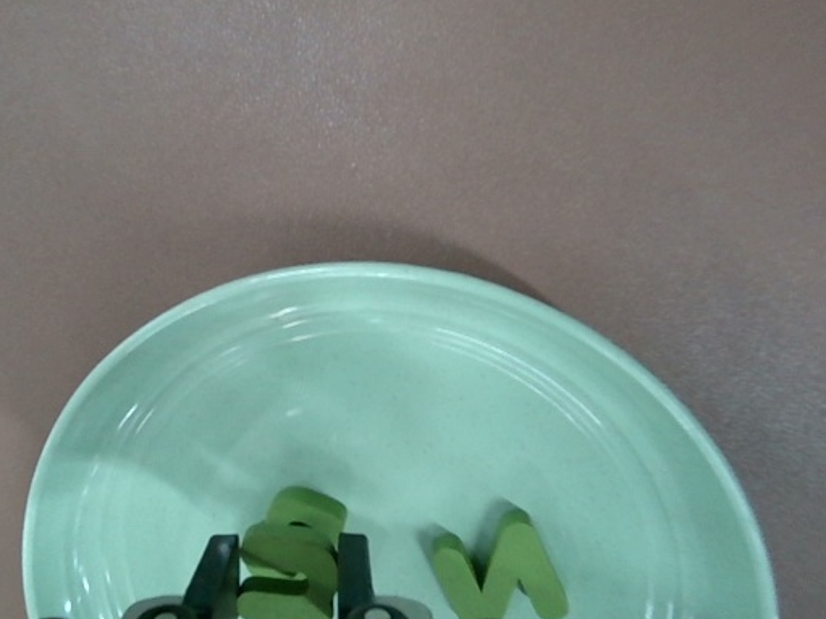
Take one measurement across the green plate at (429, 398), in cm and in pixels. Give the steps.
True size ≈ 17.4 cm
Edges: (59, 418), (760, 539)
Apparent size = √((760 − 59)² + (539 − 418)²) = 711 px
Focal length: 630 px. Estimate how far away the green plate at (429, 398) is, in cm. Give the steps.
Depth = focal length × true size ÷ apparent size = 630 × 17.4 ÷ 711 = 15.4 cm
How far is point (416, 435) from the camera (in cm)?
17.4
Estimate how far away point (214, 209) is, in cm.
17.4
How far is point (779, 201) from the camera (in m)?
0.15
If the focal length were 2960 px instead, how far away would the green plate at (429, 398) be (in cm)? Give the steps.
Depth = focal length × true size ÷ apparent size = 2960 × 17.4 ÷ 711 = 72.4 cm
